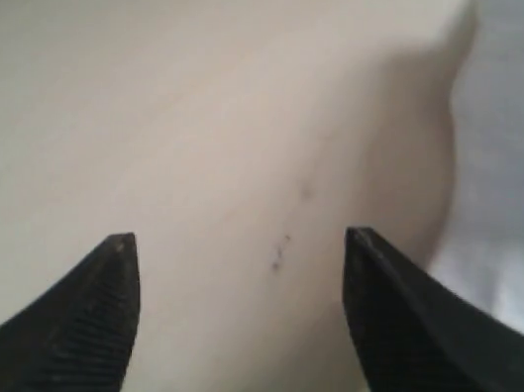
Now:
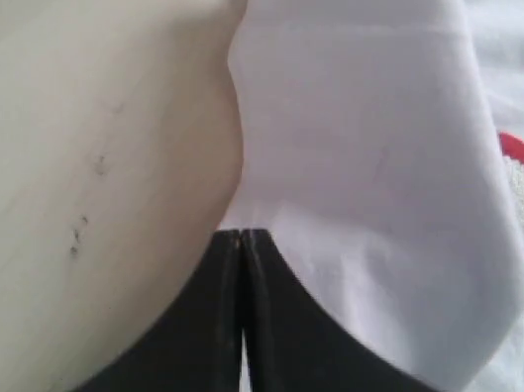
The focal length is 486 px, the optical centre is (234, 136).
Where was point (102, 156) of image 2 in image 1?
[309, 181]
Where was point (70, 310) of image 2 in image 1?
[268, 322]
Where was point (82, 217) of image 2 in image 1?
[286, 236]
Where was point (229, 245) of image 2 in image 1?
on the gripper
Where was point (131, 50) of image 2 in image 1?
[345, 83]
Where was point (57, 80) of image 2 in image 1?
[277, 106]
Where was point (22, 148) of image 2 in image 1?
[241, 165]
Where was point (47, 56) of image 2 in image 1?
[270, 83]
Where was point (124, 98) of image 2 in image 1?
[334, 128]
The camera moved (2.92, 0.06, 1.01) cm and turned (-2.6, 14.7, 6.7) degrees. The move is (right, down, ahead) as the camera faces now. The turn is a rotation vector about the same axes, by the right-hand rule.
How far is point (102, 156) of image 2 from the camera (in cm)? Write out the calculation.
Match in image 1: (309, 181)
Lens distortion: small
With the camera's turn undone = (309, 181) rotated by (2.6, -14.7, -6.7) degrees = (187, 157)
Shift in x = 187 − 102 = 85 px
Pixels from centre = 187 − 234 = -47 px
Depth = (focal length × move right − pixels from centre × move ahead) ÷ shift = (486 × 2.92 − (-47) × 1.01) ÷ 85 = (1419.12 − (-47.47)) ÷ 85 = 1466.59 ÷ 85 = 17.3 cm
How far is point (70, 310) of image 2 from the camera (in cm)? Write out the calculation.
Match in image 1: (268, 322)
Lens distortion: small
With the camera's turn undone = (268, 322) rotated by (2.6, -14.7, -6.7) degrees = (163, 301)
Shift in x = 163 − 70 = 93 px
Pixels from centre = 163 − 234 = -71 px
Depth = (focal length × move right − pixels from centre × move ahead) ÷ shift = (486 × 2.92 − (-71) × 1.01) ÷ 93 = (1419.12 − (-71.71)) ÷ 93 = 1490.83 ÷ 93 = 16.0 cm
